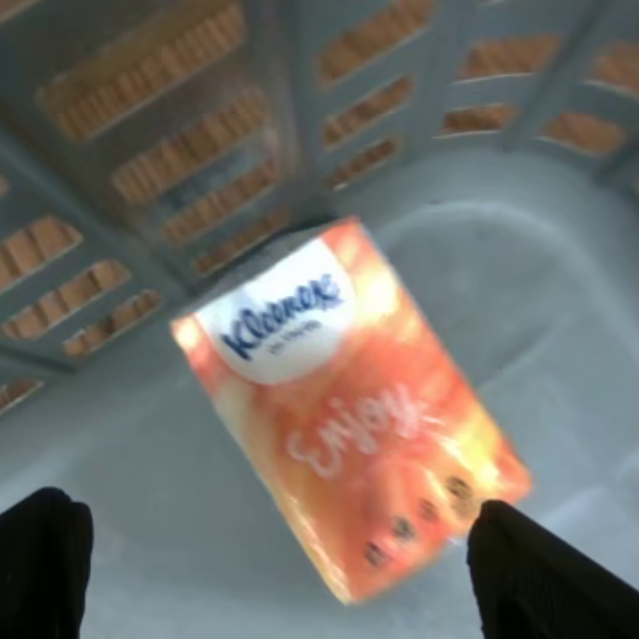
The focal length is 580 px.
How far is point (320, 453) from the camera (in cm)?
12.5
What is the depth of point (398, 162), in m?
0.140
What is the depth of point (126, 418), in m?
0.157
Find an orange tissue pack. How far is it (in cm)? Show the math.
Position in the image: (355, 418)
Opposite edges: (249, 261), (441, 549)
Span in the image = sqrt((441 - 249)**2 + (549 - 261)**2) = 346 px
Actual span ~ 7.6 cm
Depth = focal length * actual span / span in the image = 580 * 7.6 / 346 = 12.7 cm
